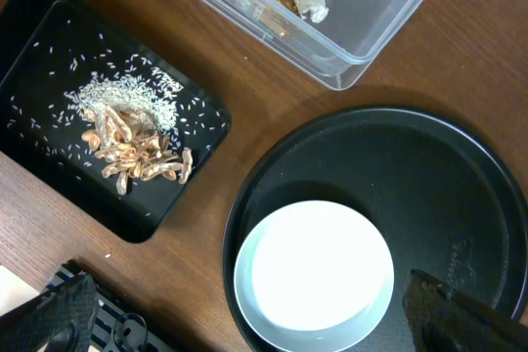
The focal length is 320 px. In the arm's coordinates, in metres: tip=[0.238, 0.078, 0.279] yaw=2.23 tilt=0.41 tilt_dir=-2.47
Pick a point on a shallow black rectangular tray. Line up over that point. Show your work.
Shallow black rectangular tray: at (68, 27)
Where the gripper would land: (254, 193)
Gap right in the picture ≈ -0.222 m
Gap up in the picture ≈ 0.196 m
Picture right, in the arm's axes = (cos(yaw), sin(yaw)) = (cos(2.23), sin(2.23)) = (-0.612, 0.790)
Picture up, in the arm's axes = (-sin(yaw), cos(yaw)) = (-0.790, -0.612)
Move = gap right × picture right + gap up × picture up = -0.222 × (-0.612, 0.790) + 0.196 × (-0.790, -0.612) = (-0.019, -0.295) m
Goal = tip + move = (0.238, 0.078) + (-0.019, -0.295) = (0.219, -0.217) m
Length of the move = √((-0.019)² + (-0.295)²) = 0.296 m
Lined up before the move (within 0.02 m)? 0.296 ≥ 0.02, so no
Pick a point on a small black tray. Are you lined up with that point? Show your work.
Small black tray: at (383, 160)
Where the gripper would land: (254, 193)
Gap right in the picture ≈ 0.155 m
Gap up in the picture ≈ 0.042 m
Picture right, in the arm's axes = (cos(yaw), sin(yaw)) = (cos(2.23), sin(2.23)) = (-0.612, 0.790)
Picture up, in the arm's axes = (-sin(yaw), cos(yaw)) = (-0.790, -0.612)
Move = gap right × picture right + gap up × picture up = 0.155 × (-0.612, 0.790) + 0.042 × (-0.790, -0.612) = (-0.128, 0.097) m
Goal = tip + move = (0.238, 0.078) + (-0.128, 0.097) = (0.110, 0.175) m
Length of the move = √((-0.128)² + 0.097²) = 0.161 m
Lined up (within 0.02 m)? 0.161 ≥ 0.02, so no
